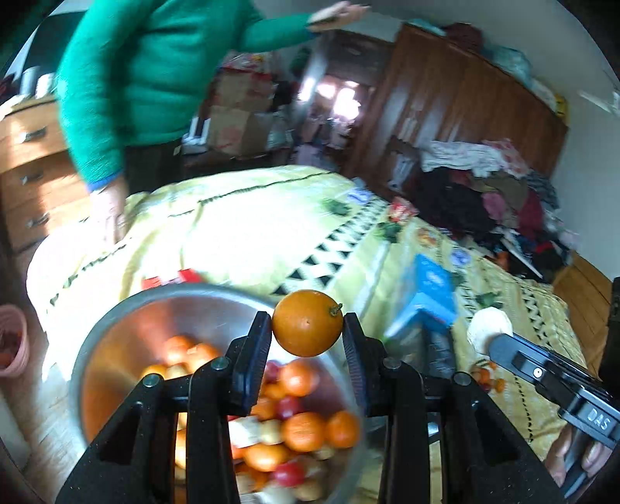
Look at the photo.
Euclidean the big shiny metal bowl at (115, 329)–the round orange citrus fruit at (307, 322):
20.4 centimeters.
Euclidean the point at (173, 119)–the point at (458, 121):
216.2 centimeters.
Euclidean the point at (405, 247)–the point at (442, 214):
84.9 centimeters.
